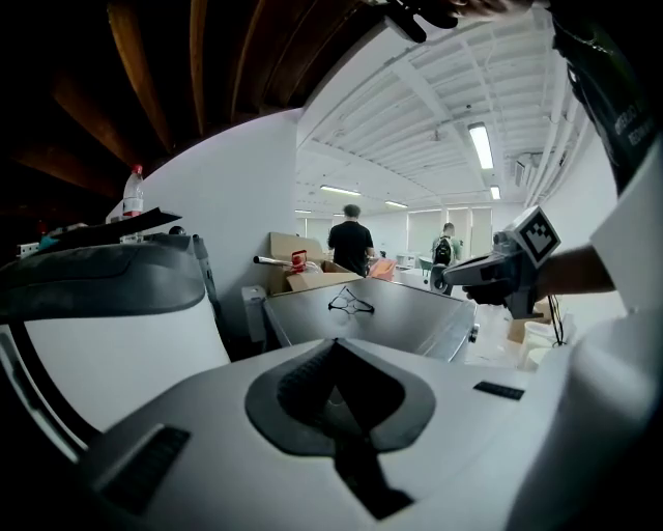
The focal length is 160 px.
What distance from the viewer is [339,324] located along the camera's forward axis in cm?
38.4

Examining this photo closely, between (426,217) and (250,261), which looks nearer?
(250,261)

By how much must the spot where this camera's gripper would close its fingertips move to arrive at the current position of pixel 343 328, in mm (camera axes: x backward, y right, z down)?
(-255, 17, 102)

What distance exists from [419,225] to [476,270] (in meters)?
6.330

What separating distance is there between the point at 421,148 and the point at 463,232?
4.121 m

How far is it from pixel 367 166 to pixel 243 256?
9.036 ft

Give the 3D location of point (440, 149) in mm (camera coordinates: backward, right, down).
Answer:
(-1945, 1793, -1920)

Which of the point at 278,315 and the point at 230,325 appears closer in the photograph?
the point at 278,315

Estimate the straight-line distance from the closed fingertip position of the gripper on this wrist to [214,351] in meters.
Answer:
0.319

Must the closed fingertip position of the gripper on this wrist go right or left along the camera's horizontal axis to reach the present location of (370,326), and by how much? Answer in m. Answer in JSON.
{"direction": "right", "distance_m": 0.085}

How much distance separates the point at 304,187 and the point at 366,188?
1764mm

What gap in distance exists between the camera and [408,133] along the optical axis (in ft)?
5.560

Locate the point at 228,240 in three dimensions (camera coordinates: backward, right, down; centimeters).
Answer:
(-118.7, -89.9, -21.3)

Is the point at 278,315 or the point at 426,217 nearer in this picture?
the point at 278,315

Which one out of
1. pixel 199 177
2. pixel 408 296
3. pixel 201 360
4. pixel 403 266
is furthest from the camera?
pixel 403 266

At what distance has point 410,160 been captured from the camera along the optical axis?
8.155 ft

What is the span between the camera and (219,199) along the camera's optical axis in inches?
42.04

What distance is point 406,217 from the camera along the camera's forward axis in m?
5.478

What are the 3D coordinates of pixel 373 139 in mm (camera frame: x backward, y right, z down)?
(-1967, 613, -1913)

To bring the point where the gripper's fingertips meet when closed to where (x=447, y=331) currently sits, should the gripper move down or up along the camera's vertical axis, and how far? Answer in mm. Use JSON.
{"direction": "down", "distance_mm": 109}

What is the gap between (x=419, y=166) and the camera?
2679 mm

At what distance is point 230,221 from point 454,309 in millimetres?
1556

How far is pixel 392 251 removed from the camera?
5.905m

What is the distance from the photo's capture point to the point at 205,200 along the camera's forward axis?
1002 millimetres

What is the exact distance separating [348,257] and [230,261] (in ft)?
3.913

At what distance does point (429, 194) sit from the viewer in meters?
4.198

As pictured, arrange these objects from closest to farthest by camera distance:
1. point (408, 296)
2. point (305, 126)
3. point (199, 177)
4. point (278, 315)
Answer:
1. point (278, 315)
2. point (408, 296)
3. point (199, 177)
4. point (305, 126)
